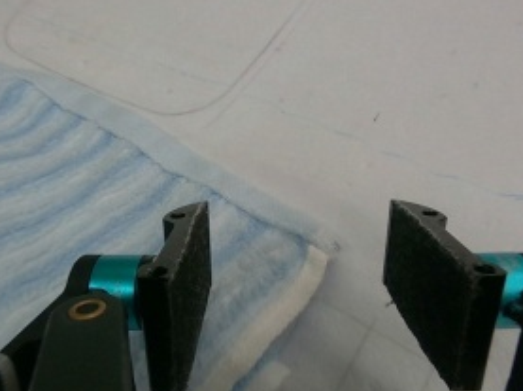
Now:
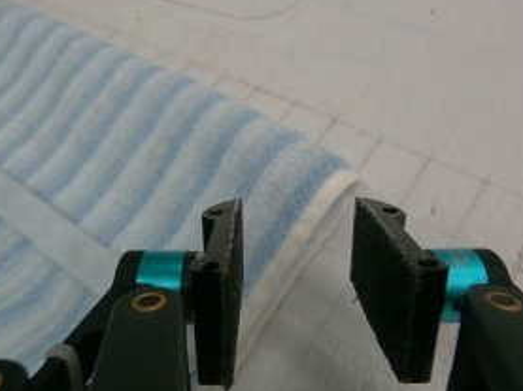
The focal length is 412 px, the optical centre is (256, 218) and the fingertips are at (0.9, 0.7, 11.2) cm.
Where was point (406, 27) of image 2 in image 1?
[348, 138]
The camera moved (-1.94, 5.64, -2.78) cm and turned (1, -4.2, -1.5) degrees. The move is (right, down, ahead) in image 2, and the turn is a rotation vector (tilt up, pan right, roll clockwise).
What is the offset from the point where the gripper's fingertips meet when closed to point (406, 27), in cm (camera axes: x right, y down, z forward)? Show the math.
In image 1: (348, 138)
Lens distortion: small
Without the rotation = (348, 138) rotated by (-1, 4.2, 1.5) degrees = (382, 147)
Shift in y = 147 - 27 = 120 px
Pixels from centre = 147 - 218 = -71 px
Depth = (focal length × move down - pixels from centre × move ahead) / shift = (412 × 5.64 - (-71) × (-2.78)) / 120 = (2323.68 - 197.38) / 120 = 2126.3 / 120 = 17.7 cm
Right of the camera = (x - centre x) × depth / focal length = (406 - 256) × 17.7 / 412 = 6.4 cm
Down from the camera = (y - centre y) × depth / focal length = (27 - 218) × 17.7 / 412 = -8.2 cm
Offset = (right, down, depth) - fingertips = (6.4, -8.2, 17.7) - (0.9, 0.7, 11.2) = (5.5, -8.9, 6.5) cm
Between the fingers? no
